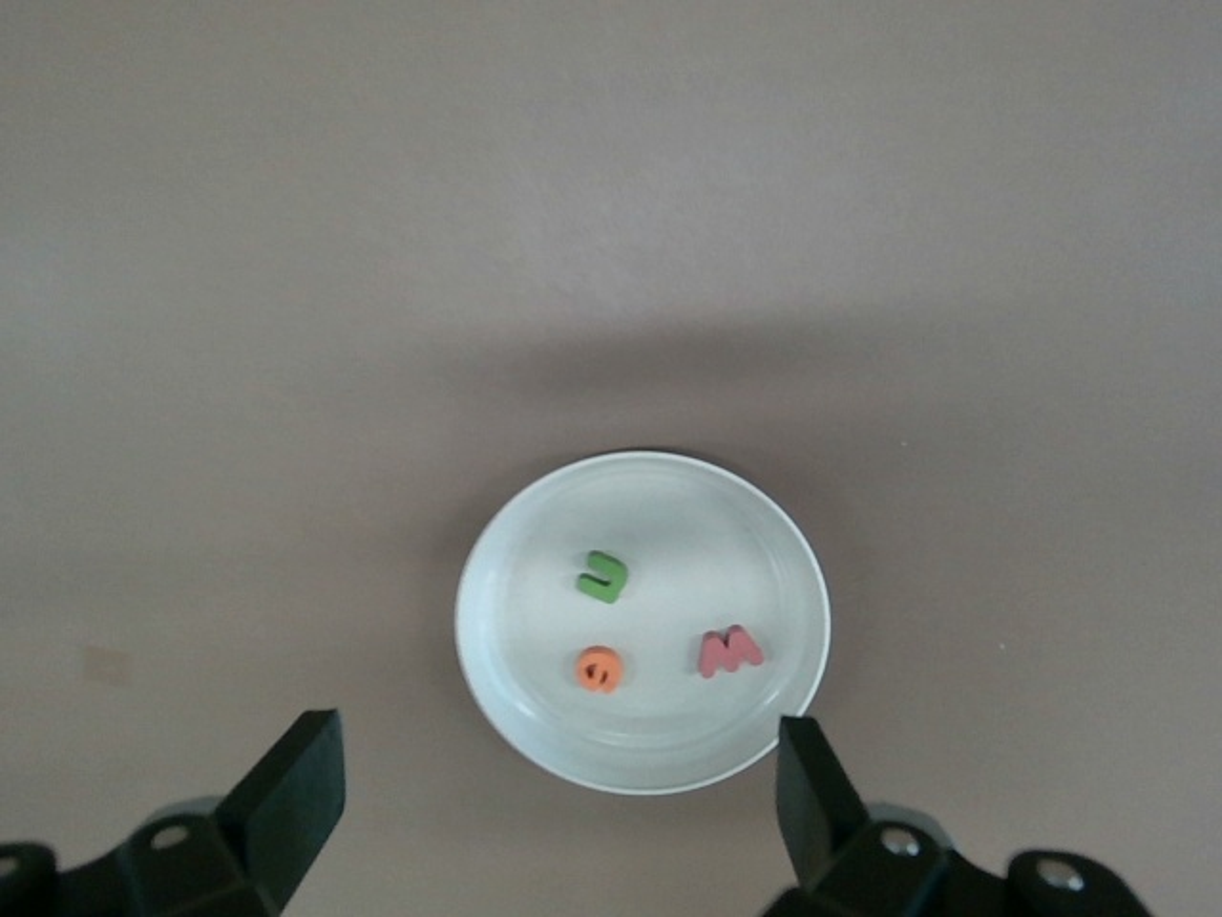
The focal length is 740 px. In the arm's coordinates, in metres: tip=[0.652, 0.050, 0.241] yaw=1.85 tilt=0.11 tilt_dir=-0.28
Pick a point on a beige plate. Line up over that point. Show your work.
Beige plate: at (650, 499)
Going straight down, the gripper lands at: (615, 482)
Error right in the image: about 0.018 m
Error up in the image: about -0.010 m
Image right, in the arm's axes = (cos(yaw), sin(yaw)) = (cos(1.85), sin(1.85)) = (-0.276, 0.961)
Image up, in the arm's axes = (-sin(yaw), cos(yaw)) = (-0.961, -0.276)
Move = error right * image right + error up * image up = 0.018 * (-0.276, 0.961) + (-0.010) * (-0.961, -0.276) = (0.005, 0.020) m
Target = tip + move = (0.652, 0.050) + (0.005, 0.020) = (0.657, 0.070) m
Distance to move = sqrt(0.005^2 + 0.020^2) = 0.021 m
Already lined up (within 0.02 m)? 0.021 >= 0.02, so no
